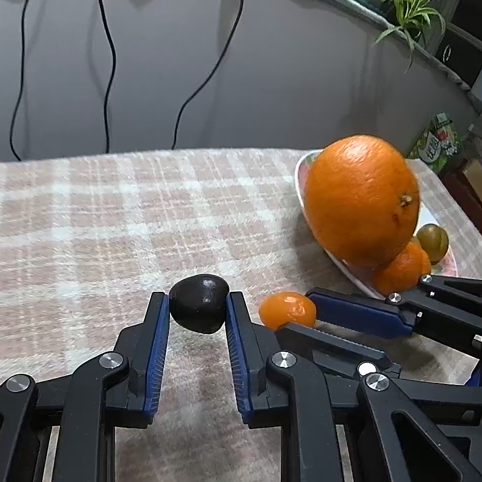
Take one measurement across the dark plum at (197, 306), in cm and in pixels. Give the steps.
Real size: about 2.3 cm
Edge pixels: (194, 332), (201, 274)
Size in pixels = sqrt((201 - 194)^2 + (332 - 274)^2) = 58 px
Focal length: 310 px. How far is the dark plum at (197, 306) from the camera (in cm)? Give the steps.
Depth = focal length * real size / size in pixels = 310 * 2.3 / 58 = 12.3 cm
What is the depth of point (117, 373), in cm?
7.4
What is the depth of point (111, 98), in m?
0.379
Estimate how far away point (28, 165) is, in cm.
20.3
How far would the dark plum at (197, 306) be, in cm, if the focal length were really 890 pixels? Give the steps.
Depth = focal length * real size / size in pixels = 890 * 2.3 / 58 = 35.3 cm
